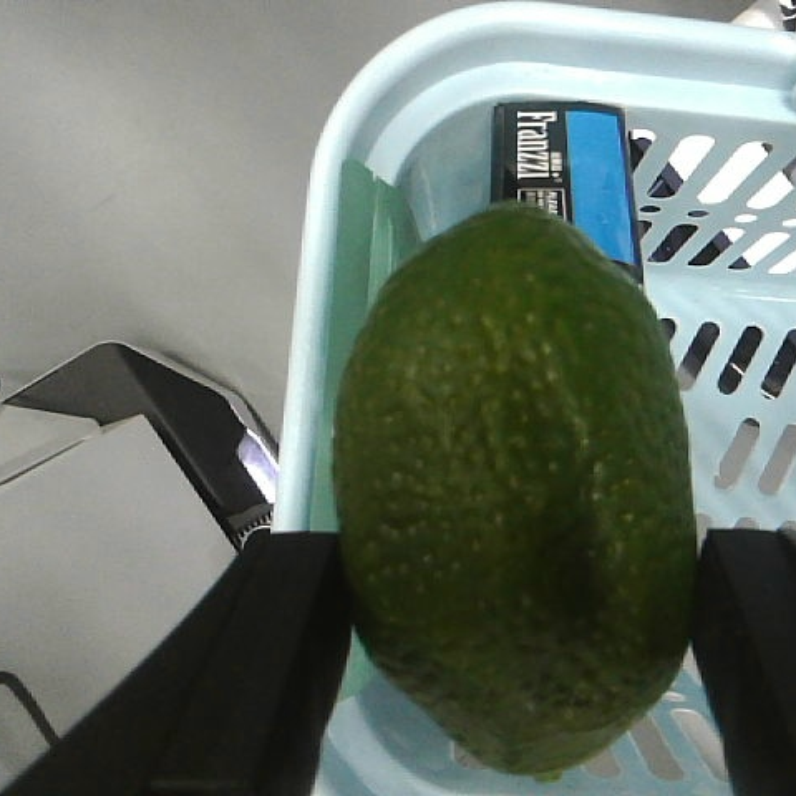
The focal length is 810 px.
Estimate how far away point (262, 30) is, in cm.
102.4
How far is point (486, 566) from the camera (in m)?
0.101
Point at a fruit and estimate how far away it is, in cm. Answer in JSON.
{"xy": [513, 488], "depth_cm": 9.9}
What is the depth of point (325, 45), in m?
1.028
